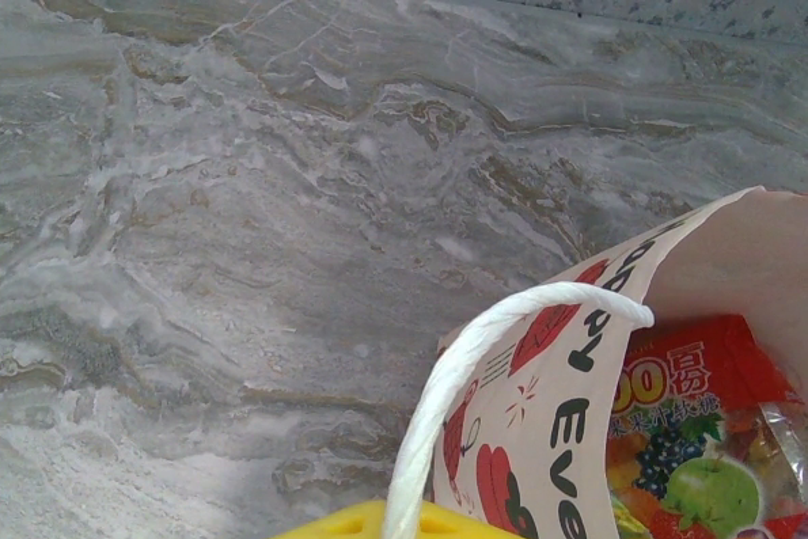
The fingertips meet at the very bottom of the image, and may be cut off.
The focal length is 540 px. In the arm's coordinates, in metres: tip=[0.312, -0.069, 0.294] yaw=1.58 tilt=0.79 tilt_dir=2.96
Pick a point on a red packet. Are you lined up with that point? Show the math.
Red packet: at (700, 463)
Going straight down, the gripper lands at: (308, 510)
Error right in the picture ≈ 0.171 m
Error up in the picture ≈ 0.021 m
Picture right, in the arm's axes = (cos(yaw), sin(yaw)) = (cos(1.58), sin(1.58)) = (-0.009, 1.000)
Picture up, in the arm's axes = (-sin(yaw), cos(yaw)) = (-1.000, -0.009)
Move = error right × picture right + error up × picture up = 0.171 × (-0.009, 1.000) + 0.021 × (-1.000, -0.009) = (-0.023, 0.171) m
Target = tip + move = (0.312, -0.069) + (-0.023, 0.171) = (0.289, 0.102) m
Length of the move = √((-0.023)² + 0.171²) = 0.173 m
Lined up (within 0.02 m)? 0.173 ≥ 0.02, so no
